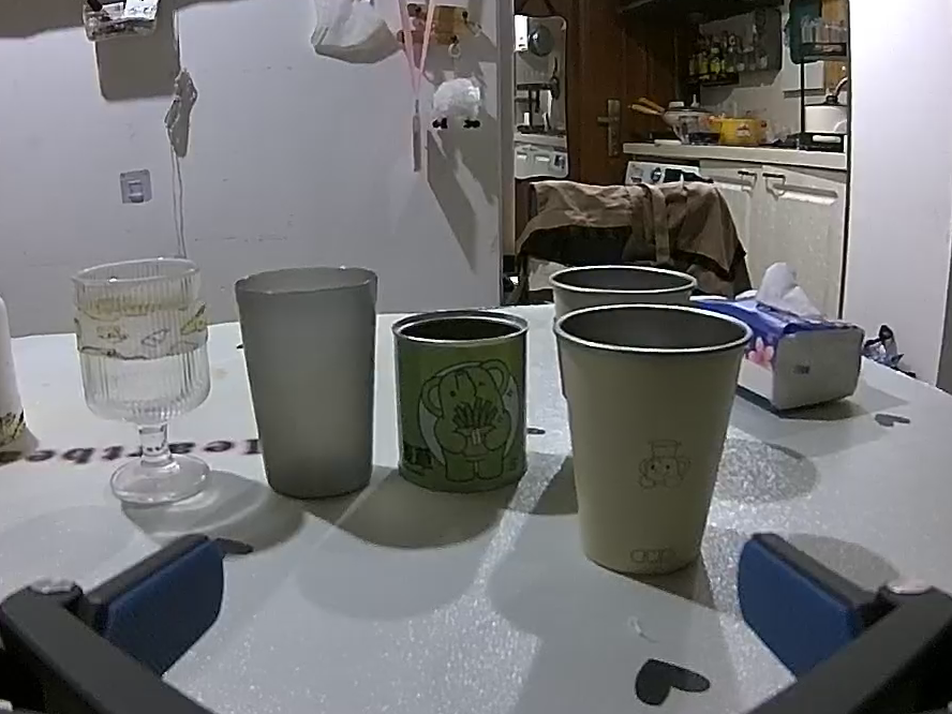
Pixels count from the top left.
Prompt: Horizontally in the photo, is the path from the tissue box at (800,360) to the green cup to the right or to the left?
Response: left

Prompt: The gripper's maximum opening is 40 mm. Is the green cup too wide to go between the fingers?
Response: yes

